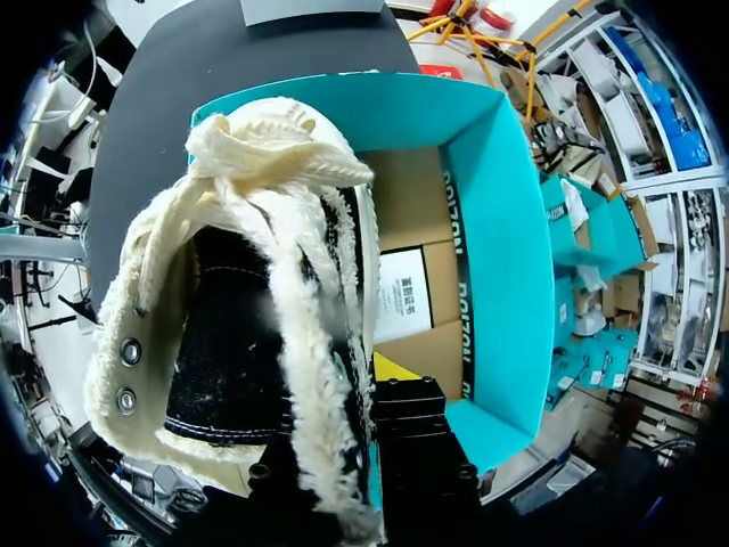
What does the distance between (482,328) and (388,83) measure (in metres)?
0.29

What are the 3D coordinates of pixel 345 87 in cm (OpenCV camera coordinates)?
(-1.7, -14.7, 15.2)

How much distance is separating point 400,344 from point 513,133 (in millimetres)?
286

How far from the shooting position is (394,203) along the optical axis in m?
0.30

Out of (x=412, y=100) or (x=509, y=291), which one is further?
(x=509, y=291)

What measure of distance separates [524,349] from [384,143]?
0.969 feet

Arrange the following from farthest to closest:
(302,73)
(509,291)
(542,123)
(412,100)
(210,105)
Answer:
(542,123) → (302,73) → (509,291) → (412,100) → (210,105)

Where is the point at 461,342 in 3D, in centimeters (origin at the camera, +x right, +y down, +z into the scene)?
(13.9, 10.4, 32.1)

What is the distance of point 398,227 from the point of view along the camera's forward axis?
306 mm

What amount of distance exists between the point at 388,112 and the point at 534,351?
0.944 feet

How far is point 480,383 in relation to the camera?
0.942 feet

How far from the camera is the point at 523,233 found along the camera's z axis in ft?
0.65

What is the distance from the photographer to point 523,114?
121.8 cm

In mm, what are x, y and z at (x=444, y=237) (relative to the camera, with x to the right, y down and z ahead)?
(107, -45, 314)

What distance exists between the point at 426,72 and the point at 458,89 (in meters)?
1.35

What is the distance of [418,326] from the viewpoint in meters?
0.31

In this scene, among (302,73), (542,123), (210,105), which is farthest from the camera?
(542,123)

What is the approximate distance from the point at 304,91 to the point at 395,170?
0.584 feet

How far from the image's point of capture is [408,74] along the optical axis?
143 millimetres

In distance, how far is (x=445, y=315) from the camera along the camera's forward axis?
12.55 inches

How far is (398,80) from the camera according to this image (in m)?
0.15

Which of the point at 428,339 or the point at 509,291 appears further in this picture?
the point at 428,339
